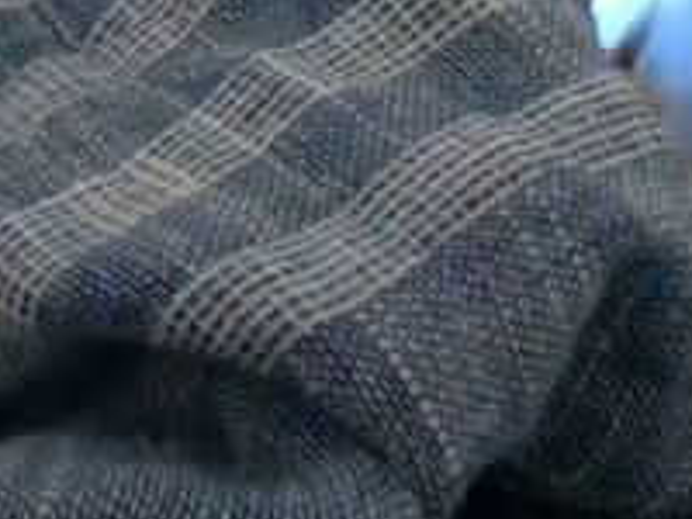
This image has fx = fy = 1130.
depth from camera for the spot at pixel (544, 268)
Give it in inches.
3.3 in
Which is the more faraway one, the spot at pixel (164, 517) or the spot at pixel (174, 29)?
The spot at pixel (174, 29)
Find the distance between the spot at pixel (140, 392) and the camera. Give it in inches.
3.0 in
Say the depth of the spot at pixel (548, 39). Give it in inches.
3.8 in
